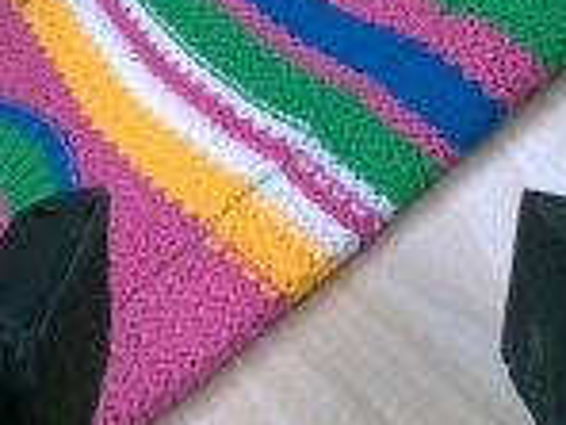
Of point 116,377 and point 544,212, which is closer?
point 544,212

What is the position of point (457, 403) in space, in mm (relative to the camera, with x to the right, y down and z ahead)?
(35, 38, 170)

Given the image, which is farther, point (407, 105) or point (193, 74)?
point (193, 74)

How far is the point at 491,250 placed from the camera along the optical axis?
18.3cm

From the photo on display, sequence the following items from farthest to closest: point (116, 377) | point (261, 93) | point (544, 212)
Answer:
1. point (261, 93)
2. point (116, 377)
3. point (544, 212)

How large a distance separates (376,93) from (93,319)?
0.401ft

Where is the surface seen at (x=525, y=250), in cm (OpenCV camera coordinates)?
(2.9, 0.5, 10.3)

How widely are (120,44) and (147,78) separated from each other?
18 millimetres

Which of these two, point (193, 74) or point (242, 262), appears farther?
point (193, 74)

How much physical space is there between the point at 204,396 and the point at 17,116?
3.96 inches

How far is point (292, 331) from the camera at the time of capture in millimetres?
187

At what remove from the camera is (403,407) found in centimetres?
17.3

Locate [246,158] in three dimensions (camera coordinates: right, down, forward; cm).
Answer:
(-0.9, -1.3, 20.2)

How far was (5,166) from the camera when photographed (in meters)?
0.23

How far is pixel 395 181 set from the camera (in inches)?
7.37

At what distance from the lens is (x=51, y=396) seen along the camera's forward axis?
0.07m

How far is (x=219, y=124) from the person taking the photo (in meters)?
0.21

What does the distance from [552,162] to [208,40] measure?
0.311 ft

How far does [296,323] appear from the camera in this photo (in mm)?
188

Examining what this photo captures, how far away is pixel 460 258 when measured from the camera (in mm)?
184

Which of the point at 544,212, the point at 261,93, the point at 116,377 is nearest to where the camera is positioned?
the point at 544,212

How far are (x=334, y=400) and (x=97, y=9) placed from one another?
0.452 ft

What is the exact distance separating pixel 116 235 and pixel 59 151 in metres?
0.04
